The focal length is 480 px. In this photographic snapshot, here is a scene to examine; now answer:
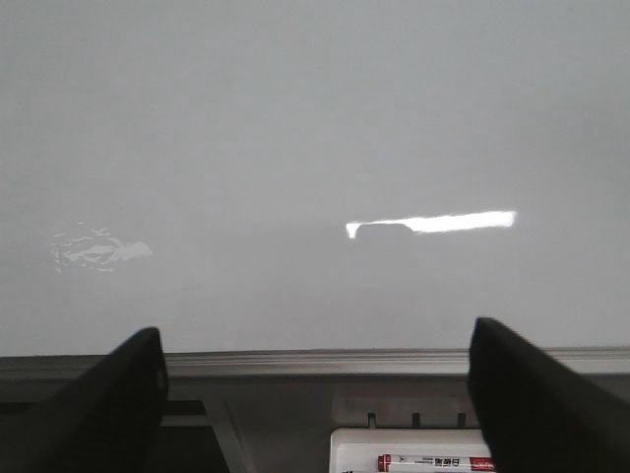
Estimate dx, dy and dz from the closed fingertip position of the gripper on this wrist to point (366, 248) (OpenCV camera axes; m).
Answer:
(0.033, -0.016, 0.225)

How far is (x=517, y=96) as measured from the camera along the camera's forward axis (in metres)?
0.328

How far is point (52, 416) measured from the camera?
0.249 feet

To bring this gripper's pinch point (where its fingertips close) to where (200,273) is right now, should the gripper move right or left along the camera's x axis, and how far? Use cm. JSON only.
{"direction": "left", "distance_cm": 8.9}

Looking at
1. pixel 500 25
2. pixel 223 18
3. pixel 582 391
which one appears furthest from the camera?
pixel 223 18

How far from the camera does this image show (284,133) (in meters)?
0.350

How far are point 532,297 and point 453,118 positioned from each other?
132 mm

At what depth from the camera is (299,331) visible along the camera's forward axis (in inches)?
13.76

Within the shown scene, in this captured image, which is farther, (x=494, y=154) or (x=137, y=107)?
(x=137, y=107)

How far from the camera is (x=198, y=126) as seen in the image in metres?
0.358

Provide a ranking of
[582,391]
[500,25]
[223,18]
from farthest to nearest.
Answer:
[223,18] > [500,25] > [582,391]

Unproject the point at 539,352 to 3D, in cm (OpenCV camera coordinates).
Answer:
(4.4, 2.5, 9.6)

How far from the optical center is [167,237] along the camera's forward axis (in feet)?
1.190

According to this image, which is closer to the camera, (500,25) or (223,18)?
(500,25)

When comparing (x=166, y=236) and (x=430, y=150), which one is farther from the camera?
(x=166, y=236)

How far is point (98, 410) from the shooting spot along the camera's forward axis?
0.084 metres

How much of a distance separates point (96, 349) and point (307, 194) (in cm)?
20.1

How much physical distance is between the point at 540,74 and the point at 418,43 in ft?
0.275

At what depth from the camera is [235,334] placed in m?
0.356

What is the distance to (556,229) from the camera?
325 millimetres

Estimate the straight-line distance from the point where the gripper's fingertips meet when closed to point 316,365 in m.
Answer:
0.235

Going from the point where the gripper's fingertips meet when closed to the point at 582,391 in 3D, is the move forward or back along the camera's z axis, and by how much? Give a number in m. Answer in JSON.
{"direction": "back", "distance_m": 0.035}

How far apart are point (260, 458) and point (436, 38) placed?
41.2 centimetres

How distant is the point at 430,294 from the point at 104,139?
10.53 inches

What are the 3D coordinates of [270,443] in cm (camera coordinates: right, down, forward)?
(-4.7, 20.9, 46.7)

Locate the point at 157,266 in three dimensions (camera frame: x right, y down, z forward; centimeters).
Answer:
(-12.2, 3.0, 36.4)

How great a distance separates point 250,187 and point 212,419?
0.757 ft
